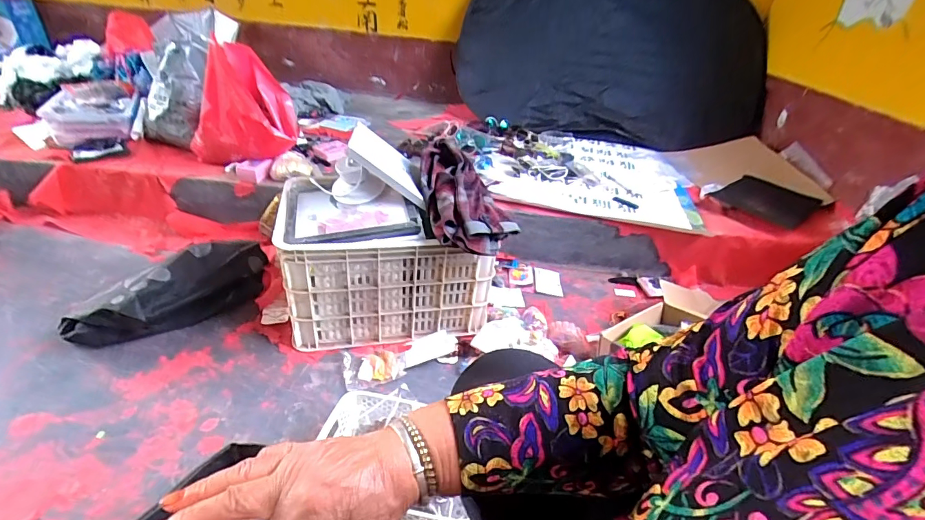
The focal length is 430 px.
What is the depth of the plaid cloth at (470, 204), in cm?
101.0
